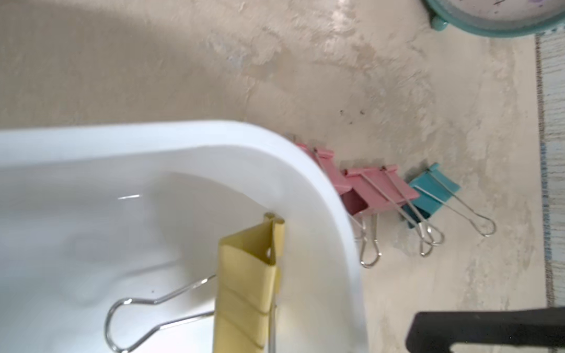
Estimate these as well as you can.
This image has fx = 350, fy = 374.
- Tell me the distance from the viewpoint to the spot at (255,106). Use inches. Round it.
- Depth: 6 inches.
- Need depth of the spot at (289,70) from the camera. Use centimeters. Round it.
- The spot at (289,70) sits about 18 centimeters away.
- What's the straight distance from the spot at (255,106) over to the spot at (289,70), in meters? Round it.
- Looks like 0.03 meters.
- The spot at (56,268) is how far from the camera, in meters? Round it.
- Roughly 0.11 meters from the viewpoint.
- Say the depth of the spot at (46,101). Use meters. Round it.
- Around 0.11 meters.
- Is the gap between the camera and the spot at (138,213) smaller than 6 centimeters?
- No.
